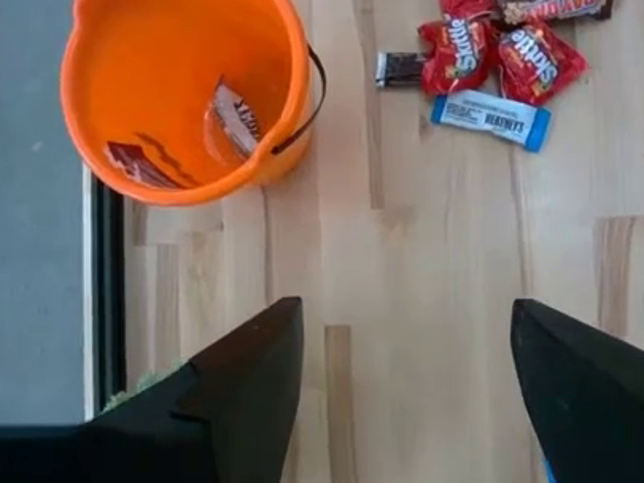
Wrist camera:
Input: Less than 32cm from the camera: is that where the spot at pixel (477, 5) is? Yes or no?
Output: no
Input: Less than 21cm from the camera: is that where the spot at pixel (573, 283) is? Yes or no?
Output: no
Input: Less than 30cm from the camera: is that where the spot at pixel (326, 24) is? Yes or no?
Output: no
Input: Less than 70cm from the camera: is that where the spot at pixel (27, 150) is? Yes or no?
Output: no
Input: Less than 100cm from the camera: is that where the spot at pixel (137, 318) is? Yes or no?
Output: yes
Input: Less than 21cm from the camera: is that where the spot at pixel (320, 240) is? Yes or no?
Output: no
